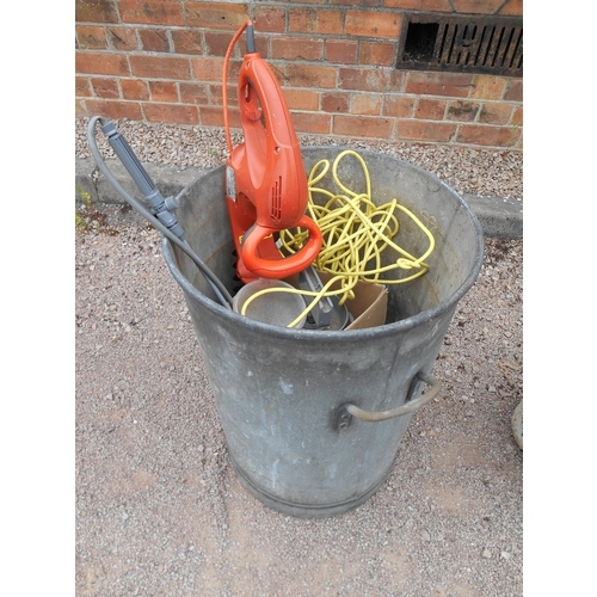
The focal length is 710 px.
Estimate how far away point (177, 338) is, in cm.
206.2
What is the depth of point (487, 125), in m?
2.376
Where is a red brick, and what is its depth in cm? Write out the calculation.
Position in the image: (487, 135)
Opposite edges: (459, 134), (518, 135)
Size in the image = √((518 − 459)² + (135 − 134)²) = 59 px
True size ≈ 20.2 cm
Depth = focal length × true size / size in the image = 710 × 20.2 / 59 = 243.1 cm
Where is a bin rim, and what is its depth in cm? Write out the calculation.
Position in the image: (340, 332)
Opposite edges: (188, 294), (481, 260)
Size in the image = √((481 − 188)² + (294 − 260)²) = 295 px
True size ≈ 48.8 cm
Depth = focal length × true size / size in the image = 710 × 48.8 / 295 = 117.5 cm
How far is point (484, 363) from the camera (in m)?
2.003
